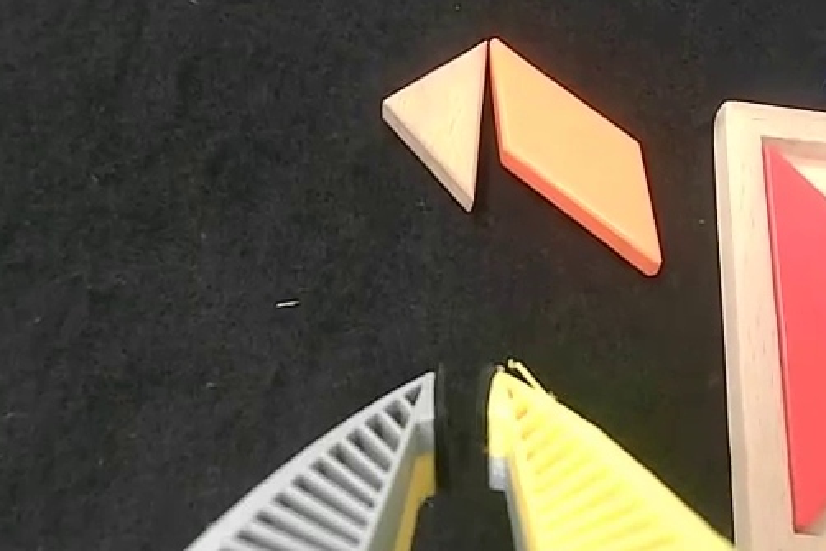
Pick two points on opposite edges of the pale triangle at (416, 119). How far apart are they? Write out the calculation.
Actual size ≈ 2.5 cm
Endpoints: (382, 116), (479, 126)
Size in the image = √((479 - 382)² + (126 - 116)²) = 98 px
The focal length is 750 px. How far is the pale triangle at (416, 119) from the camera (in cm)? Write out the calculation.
Distance = focal length × actual size / size in the image = 750 × 2.5 / 98 = 19.1 cm
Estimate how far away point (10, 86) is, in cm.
18.7
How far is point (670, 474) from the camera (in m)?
0.167
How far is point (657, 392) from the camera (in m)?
0.174
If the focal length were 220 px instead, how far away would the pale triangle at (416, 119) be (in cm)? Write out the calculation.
Distance = focal length × actual size / size in the image = 220 × 2.5 / 98 = 5.6 cm
